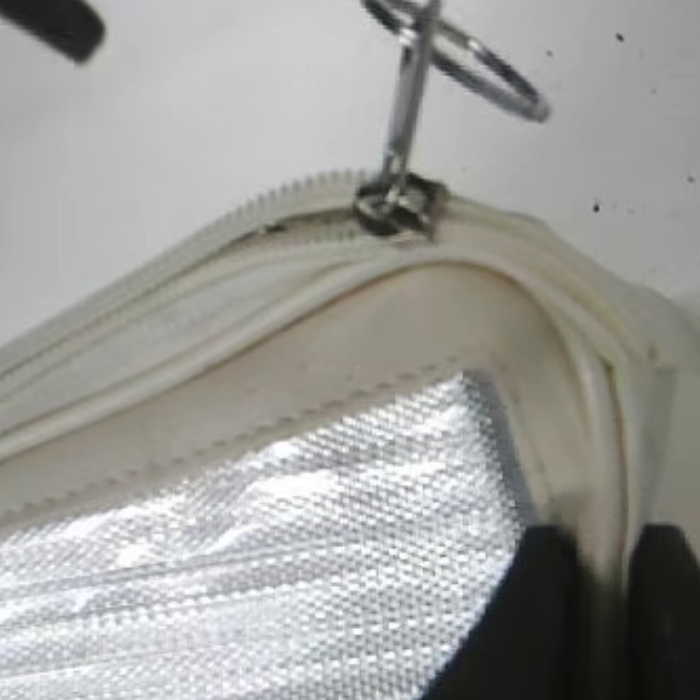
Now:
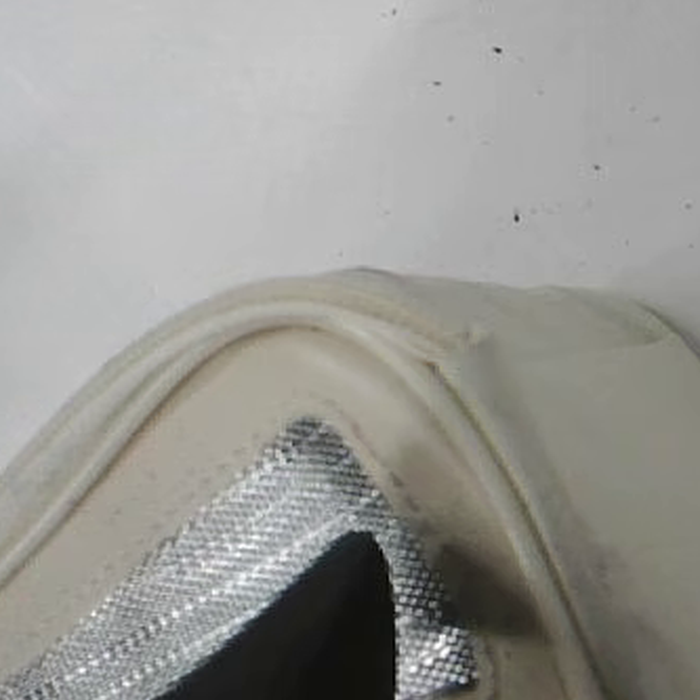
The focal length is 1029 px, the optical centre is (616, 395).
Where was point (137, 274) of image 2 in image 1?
[184, 160]
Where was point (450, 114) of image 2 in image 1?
[555, 87]
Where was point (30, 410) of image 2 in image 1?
[32, 269]
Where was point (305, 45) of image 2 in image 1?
out of view
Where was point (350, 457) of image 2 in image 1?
moved
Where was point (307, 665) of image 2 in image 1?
on the gripper
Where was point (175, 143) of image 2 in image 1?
[260, 40]
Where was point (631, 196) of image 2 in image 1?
out of view
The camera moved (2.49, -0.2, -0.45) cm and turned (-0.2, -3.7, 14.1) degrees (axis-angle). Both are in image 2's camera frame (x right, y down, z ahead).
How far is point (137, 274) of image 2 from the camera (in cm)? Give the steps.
Match in image 1: (184, 160)
Lens distortion: small
With the camera's turn undone = (184, 160) rotated by (0.2, 3.7, -14.1) degrees = (216, 264)
Shift in x = 216 − 137 = 79 px
Pixels from centre = 216 − 616 = -400 px
Depth = (focal length × move right − pixels from centre × move ahead) ÷ shift = (1029 × 2.49 − (-400) × (-0.45)) ÷ 79 = (2562.21 − 180) ÷ 79 = 2382.21 ÷ 79 = 30.2 cm
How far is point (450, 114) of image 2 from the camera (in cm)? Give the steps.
Match in image 1: (555, 87)
Lens distortion: small
With the camera's turn undone = (555, 87) rotated by (0.2, 3.7, -14.1) degrees = (547, 100)
Shift in x = 547 − 450 = 97 px
Pixels from centre = 547 − 616 = -69 px
Depth = (focal length × move right − pixels from centre × move ahead) ÷ shift = (1029 × 2.49 − (-69) × (-0.45)) ÷ 97 = (2562.21 − 31.05) ÷ 97 = 2531.16 ÷ 97 = 26.1 cm
